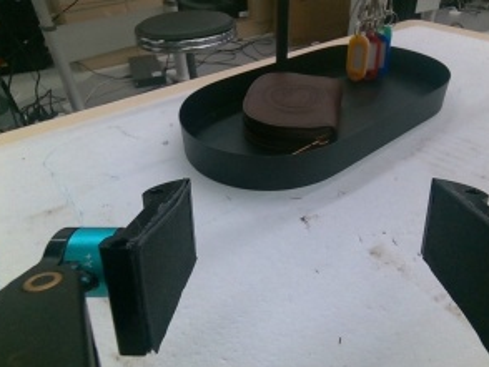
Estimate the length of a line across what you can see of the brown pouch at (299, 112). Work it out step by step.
Physical size ~ 8.1 cm
Endpoints: (243, 112), (338, 112)
Size in pixels = 338 - 243 = 95 px
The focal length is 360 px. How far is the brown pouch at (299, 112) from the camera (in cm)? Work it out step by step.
Depth = focal length * physical size / size in pixels = 360 * 8.1 / 95 = 30.7 cm
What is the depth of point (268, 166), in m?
0.254
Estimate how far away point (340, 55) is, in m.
0.436
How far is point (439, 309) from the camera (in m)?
0.188
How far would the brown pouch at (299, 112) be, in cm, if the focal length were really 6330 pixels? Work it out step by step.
Depth = focal length * physical size / size in pixels = 6330 * 8.1 / 95 = 539.7 cm
